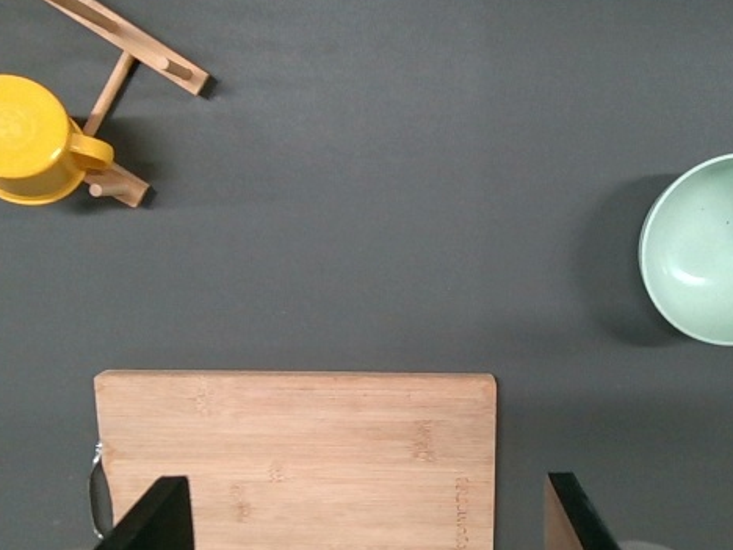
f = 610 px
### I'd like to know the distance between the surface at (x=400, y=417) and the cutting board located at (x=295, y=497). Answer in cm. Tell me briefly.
Estimated: 11.5 centimeters.

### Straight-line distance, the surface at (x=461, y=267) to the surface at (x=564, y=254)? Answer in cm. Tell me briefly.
That's roughly 8.1 centimeters.

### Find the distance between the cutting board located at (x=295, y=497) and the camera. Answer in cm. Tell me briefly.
Depth: 51.0 centimeters.

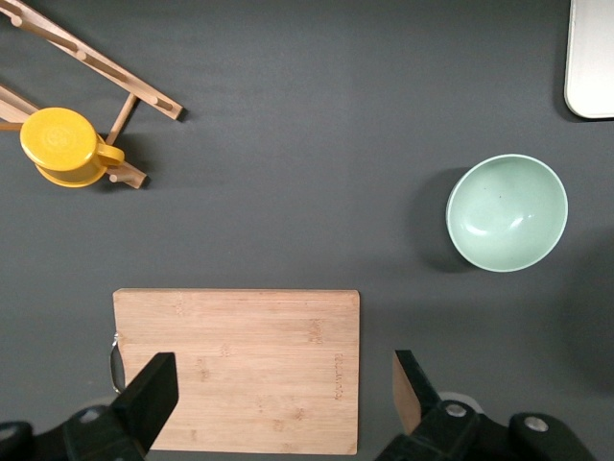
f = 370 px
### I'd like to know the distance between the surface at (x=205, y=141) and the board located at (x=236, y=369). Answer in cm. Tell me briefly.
Estimated: 30.6 centimeters.

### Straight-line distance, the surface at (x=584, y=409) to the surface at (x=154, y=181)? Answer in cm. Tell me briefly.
That's roughly 65.9 centimeters.

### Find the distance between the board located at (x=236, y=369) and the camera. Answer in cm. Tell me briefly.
Depth: 50.8 centimeters.

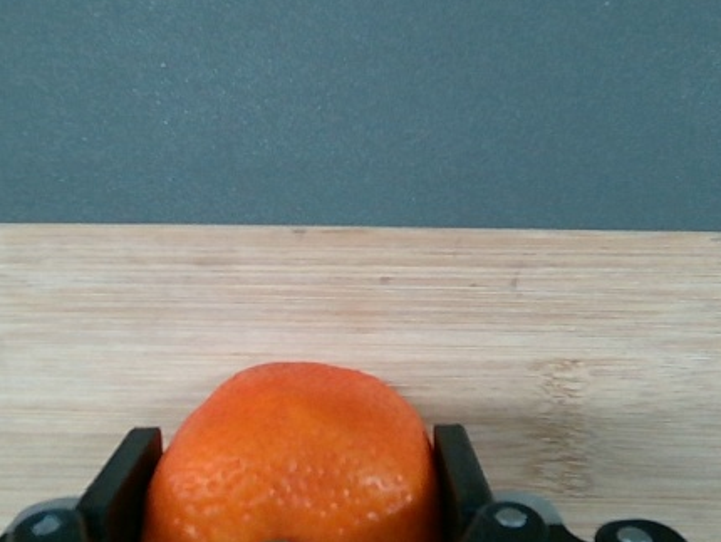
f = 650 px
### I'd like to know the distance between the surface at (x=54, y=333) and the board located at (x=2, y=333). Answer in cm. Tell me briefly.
Estimated: 1.5 centimeters.

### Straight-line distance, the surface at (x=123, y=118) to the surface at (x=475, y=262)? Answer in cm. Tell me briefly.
That's roughly 11.2 centimeters.

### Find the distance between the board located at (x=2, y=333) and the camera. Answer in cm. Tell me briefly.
Depth: 17.8 centimeters.

